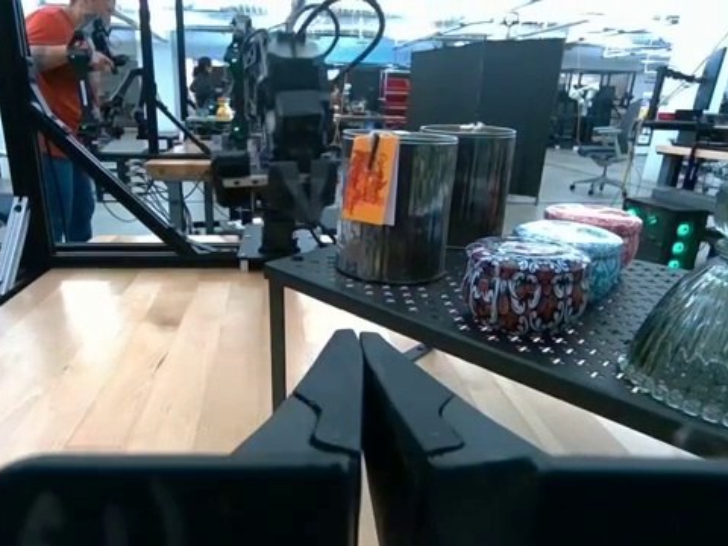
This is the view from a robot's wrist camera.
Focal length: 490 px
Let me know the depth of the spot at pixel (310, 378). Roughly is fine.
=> Close to 8 centimeters.
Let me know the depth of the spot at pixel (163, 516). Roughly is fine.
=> Close to 3 centimeters.
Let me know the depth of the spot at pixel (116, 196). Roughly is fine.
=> Close to 70 centimeters.
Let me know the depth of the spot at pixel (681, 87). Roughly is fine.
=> Close to 343 centimeters.
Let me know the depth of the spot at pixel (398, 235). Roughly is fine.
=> Close to 33 centimeters.
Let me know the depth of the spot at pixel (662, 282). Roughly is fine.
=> Close to 36 centimeters.
